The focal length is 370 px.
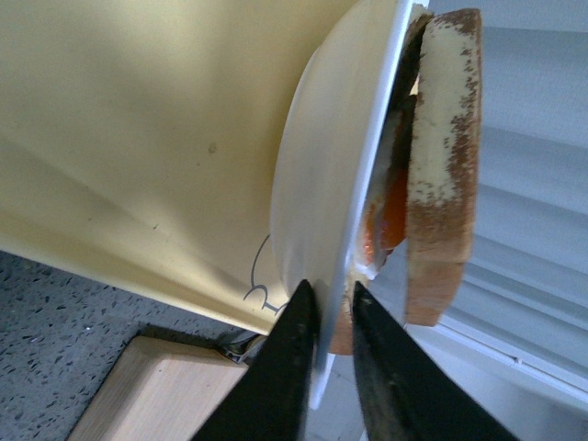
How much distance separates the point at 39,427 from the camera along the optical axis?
0.115 meters

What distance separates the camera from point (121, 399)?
0.408 ft

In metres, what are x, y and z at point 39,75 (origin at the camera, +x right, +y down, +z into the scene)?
(-0.052, -0.031, 0.074)

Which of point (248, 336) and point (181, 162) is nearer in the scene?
point (181, 162)

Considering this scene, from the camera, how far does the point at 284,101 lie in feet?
0.509

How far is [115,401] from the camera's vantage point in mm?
125

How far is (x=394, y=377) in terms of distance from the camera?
0.067 metres

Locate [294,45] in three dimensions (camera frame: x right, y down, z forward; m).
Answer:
(0.000, -0.073, 0.148)

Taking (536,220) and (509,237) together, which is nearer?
(536,220)

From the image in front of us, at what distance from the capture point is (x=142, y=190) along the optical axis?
0.354 feet

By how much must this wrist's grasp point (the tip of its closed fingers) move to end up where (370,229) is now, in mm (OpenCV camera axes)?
(12, -17, 5)

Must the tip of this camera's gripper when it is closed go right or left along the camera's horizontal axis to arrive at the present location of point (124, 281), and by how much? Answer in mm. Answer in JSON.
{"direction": "left", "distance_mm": 58}

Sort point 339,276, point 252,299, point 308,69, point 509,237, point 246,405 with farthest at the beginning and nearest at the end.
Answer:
point 509,237 > point 252,299 > point 308,69 > point 339,276 > point 246,405

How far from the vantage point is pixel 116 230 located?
4.04 inches

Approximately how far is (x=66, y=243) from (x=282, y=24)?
10.7 cm

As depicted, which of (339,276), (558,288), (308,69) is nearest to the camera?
(339,276)

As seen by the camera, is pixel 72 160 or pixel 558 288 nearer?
pixel 72 160

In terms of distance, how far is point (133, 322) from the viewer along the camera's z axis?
13.2 centimetres

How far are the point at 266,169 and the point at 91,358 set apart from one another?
0.097 metres

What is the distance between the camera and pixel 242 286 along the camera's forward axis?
177mm

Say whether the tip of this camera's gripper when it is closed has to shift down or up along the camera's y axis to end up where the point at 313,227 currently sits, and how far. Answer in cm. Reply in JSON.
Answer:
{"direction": "up", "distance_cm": 1.8}

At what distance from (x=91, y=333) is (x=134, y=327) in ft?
0.055

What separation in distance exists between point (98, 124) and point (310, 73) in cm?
7.1

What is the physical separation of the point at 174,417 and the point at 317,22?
0.174 metres

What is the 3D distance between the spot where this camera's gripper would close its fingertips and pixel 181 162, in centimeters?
6.3

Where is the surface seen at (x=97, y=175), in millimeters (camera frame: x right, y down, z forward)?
(-50, -13, 93)

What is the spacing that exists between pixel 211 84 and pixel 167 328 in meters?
0.095
